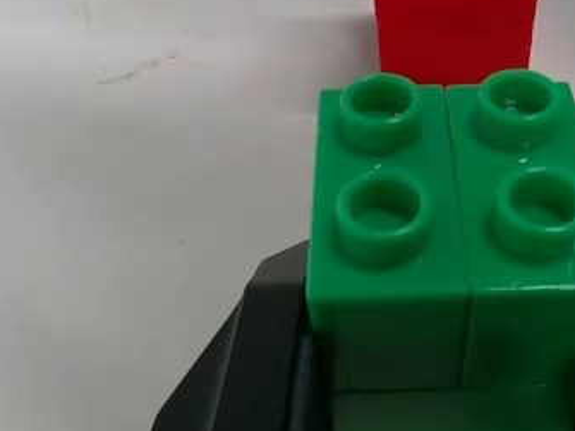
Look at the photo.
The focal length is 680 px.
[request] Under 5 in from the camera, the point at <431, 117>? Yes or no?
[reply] yes
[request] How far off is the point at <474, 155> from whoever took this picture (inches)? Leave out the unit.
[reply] 3.1
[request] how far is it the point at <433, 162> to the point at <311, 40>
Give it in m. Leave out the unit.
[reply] 0.097
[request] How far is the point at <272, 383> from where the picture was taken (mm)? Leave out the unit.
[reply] 62
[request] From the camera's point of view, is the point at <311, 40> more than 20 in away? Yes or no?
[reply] no
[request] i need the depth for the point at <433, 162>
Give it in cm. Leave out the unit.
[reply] 7.8
